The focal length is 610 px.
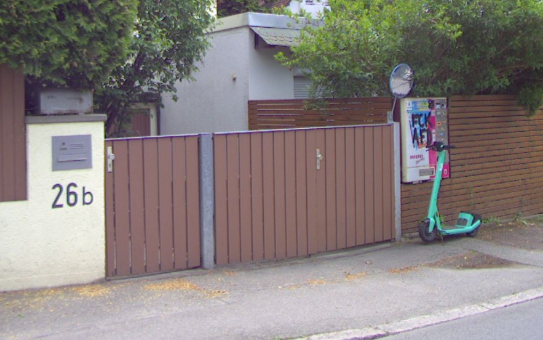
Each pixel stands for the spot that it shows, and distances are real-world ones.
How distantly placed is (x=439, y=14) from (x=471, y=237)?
8.86 feet

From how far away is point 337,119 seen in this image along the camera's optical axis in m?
8.58

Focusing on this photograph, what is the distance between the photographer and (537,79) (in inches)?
373

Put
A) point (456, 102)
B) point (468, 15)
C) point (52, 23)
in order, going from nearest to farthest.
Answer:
1. point (52, 23)
2. point (468, 15)
3. point (456, 102)

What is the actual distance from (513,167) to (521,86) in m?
1.21

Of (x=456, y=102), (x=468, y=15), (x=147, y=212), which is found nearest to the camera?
(x=147, y=212)

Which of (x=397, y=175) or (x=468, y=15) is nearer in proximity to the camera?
(x=397, y=175)

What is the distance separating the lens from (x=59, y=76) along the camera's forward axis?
515cm

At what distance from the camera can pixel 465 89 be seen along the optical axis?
29.4 ft

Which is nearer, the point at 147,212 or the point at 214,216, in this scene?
the point at 147,212

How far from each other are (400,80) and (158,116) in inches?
227

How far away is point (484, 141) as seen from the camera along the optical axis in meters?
9.28

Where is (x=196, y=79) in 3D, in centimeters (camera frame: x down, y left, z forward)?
(-157, 137, 1095)

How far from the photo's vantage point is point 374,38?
315 inches

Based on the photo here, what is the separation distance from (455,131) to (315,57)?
2.23m

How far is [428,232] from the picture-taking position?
7.93 meters

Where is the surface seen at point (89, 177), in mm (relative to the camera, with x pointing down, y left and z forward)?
(67, 1586, 5135)

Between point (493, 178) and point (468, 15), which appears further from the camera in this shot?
point (493, 178)

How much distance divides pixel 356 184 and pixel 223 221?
6.51ft

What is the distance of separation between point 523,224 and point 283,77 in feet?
13.5

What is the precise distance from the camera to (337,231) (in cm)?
732

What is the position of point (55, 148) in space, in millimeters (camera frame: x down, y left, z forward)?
(-162, 1821, 4916)

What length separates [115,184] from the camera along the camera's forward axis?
213 inches
